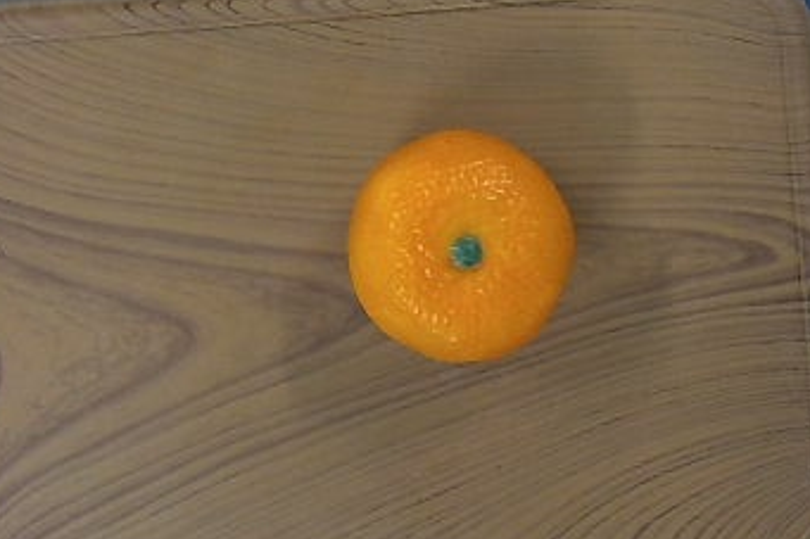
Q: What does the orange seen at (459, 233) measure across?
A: Approximately 6.6 cm.
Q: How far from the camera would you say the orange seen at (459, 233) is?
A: Approximately 32.0 cm.
